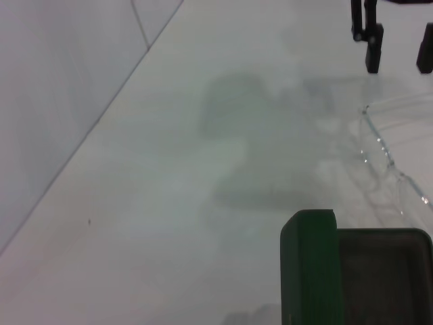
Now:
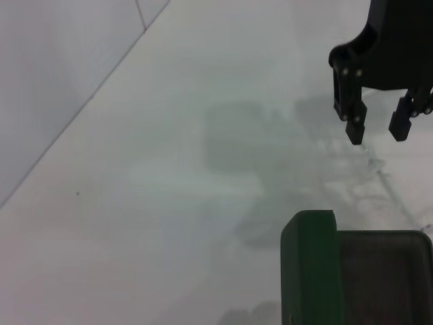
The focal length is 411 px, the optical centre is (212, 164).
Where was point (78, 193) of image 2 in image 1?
[89, 222]
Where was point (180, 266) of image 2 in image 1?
[199, 296]
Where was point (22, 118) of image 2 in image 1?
[30, 149]
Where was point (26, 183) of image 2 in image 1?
[36, 213]
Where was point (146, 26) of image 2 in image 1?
[149, 44]
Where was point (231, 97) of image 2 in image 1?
[240, 115]
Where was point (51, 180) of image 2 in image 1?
[61, 209]
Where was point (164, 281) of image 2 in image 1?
[184, 313]
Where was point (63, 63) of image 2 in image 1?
[69, 90]
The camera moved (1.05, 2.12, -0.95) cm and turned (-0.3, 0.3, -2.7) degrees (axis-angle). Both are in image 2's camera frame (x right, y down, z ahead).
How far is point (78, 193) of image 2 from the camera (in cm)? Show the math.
In image 1: (89, 222)
Lens distortion: small
Corrected for the turn = (89, 222) rotated by (0.3, -0.3, 2.7) degrees = (84, 214)
Disparity in y = 214 − 193 = 21 px
Pixels from centre = 214 − 164 = 50 px
Depth = (focal length × move down − pixels from centre × move ahead) / disparity = (411 × 2.12 − 50 × (-0.95)) / 21 = (871.32 − (-47.5)) / 21 = 918.82 / 21 = 43.8 cm
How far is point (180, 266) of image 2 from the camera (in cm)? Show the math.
In image 1: (199, 296)
Lens distortion: small
Corrected for the turn = (199, 296) rotated by (0.3, -0.3, 2.7) degrees = (191, 293)
Disparity in y = 293 − 266 = 27 px
Pixels from centre = 293 − 164 = 129 px
Depth = (focal length × move down − pixels from centre × move ahead) / disparity = (411 × 2.12 − 129 × (-0.95)) / 27 = (871.32 − (-122.55)) / 27 = 993.87 / 27 = 36.8 cm
